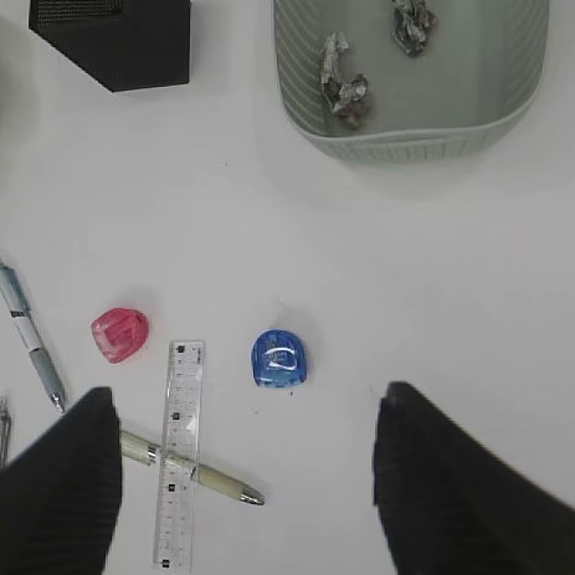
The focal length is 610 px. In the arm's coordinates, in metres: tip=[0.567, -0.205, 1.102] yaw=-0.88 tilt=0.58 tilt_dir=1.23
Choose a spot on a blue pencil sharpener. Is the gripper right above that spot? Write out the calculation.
Blue pencil sharpener: at (278, 353)
Going straight down, the gripper lands at: (379, 337)
Gap right in the picture ≈ -0.068 m
Gap up in the picture ≈ -0.011 m
Picture right, in the arm's axes = (cos(yaw), sin(yaw)) = (cos(-0.88), sin(-0.88)) = (0.637, -0.771)
Picture up, in the arm's axes = (-sin(yaw), cos(yaw)) = (0.771, 0.637)
Move = gap right * picture right + gap up * picture up = -0.068 * (0.637, -0.771) + (-0.011) * (0.771, 0.637) = (-0.052, 0.045) m
Target = tip + move = (0.567, -0.205) + (-0.052, 0.045) = (0.515, -0.160) m
Distance to move = sqrt((-0.052)^2 + 0.045^2) = 0.069 m
Lined up (within 0.02 m)? 0.069 >= 0.02, so no
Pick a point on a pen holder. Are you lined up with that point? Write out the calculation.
Pen holder: at (129, 44)
Going straight down, the gripper lands at: (379, 337)
Gap right in the picture ≈ -0.163 m
Gap up in the picture ≈ 0.205 m
Picture right, in the arm's axes = (cos(yaw), sin(yaw)) = (cos(-0.88), sin(-0.88)) = (0.637, -0.771)
Picture up, in the arm's axes = (-sin(yaw), cos(yaw)) = (0.771, 0.637)
Move = gap right * picture right + gap up * picture up = -0.163 * (0.637, -0.771) + 0.205 * (0.771, 0.637) = (0.054, 0.256) m
Target = tip + move = (0.567, -0.205) + (0.054, 0.256) = (0.621, 0.051) m
Distance to move = sqrt(0.054^2 + 0.256^2) = 0.262 m
Lined up (within 0.02 m)? 0.262 >= 0.02, so no
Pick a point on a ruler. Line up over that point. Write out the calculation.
Ruler: at (185, 366)
Going straight down, the gripper lands at: (379, 337)
Gap right in the picture ≈ -0.145 m
Gap up in the picture ≈ -0.024 m
Picture right, in the arm's axes = (cos(yaw), sin(yaw)) = (cos(-0.88), sin(-0.88)) = (0.637, -0.771)
Picture up, in the arm's axes = (-sin(yaw), cos(yaw)) = (0.771, 0.637)
Move = gap right * picture right + gap up * picture up = -0.145 * (0.637, -0.771) + (-0.024) * (0.771, 0.637) = (-0.111, 0.097) m
Target = tip + move = (0.567, -0.205) + (-0.111, 0.097) = (0.456, -0.108) m
Distance to move = sqrt((-0.111)^2 + 0.097^2) = 0.147 m
Already lined up (within 0.02 m)? 0.147 >= 0.02, so no
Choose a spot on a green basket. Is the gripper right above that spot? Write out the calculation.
Green basket: at (447, 102)
Going straight down, the gripper lands at: (379, 337)
Gap right in the picture ≈ 0.048 m
Gap up in the picture ≈ 0.164 m
Picture right, in the arm's axes = (cos(yaw), sin(yaw)) = (cos(-0.88), sin(-0.88)) = (0.637, -0.771)
Picture up, in the arm's axes = (-sin(yaw), cos(yaw)) = (0.771, 0.637)
Move = gap right * picture right + gap up * picture up = 0.048 * (0.637, -0.771) + 0.164 * (0.771, 0.637) = (0.157, 0.067) m
Target = tip + move = (0.567, -0.205) + (0.157, 0.067) = (0.724, -0.138) m
Distance to move = sqrt(0.157^2 + 0.067^2) = 0.171 m
Lined up (within 0.02 m)? 0.171 >= 0.02, so no
